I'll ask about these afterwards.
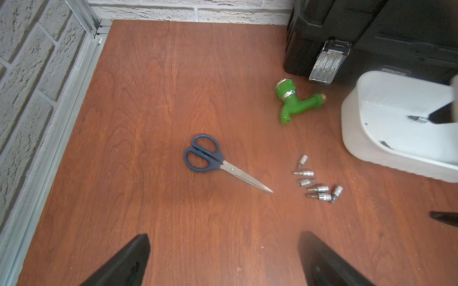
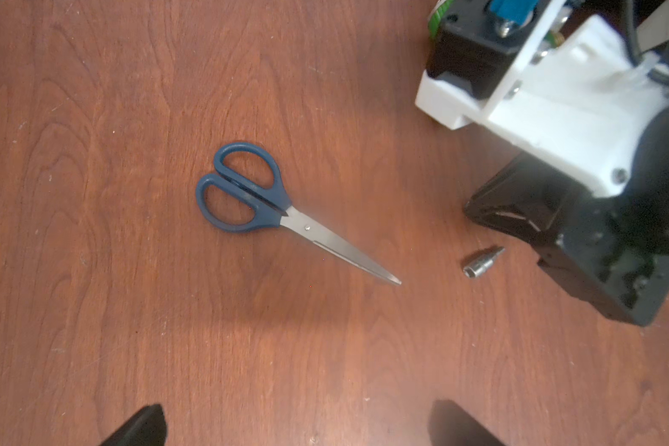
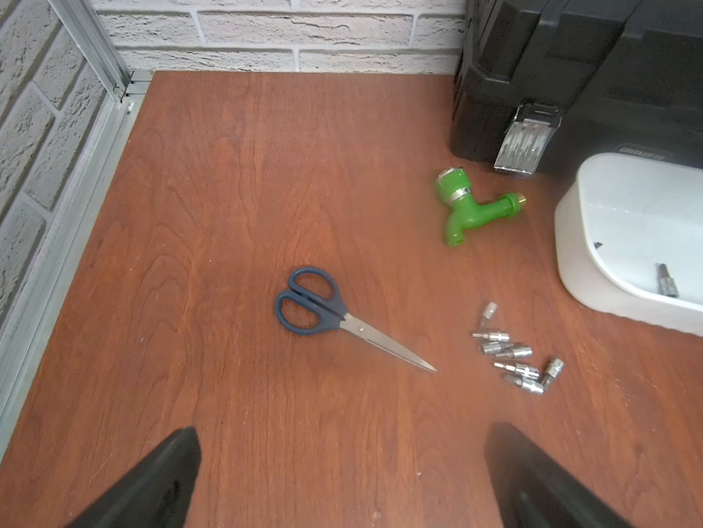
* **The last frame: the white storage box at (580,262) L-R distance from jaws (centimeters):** 22.8 right
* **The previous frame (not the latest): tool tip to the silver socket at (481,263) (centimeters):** 18.3
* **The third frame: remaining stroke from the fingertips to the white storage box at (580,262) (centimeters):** 20.4
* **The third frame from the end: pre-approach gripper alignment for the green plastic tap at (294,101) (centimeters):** 13.9 right; 1.9 up
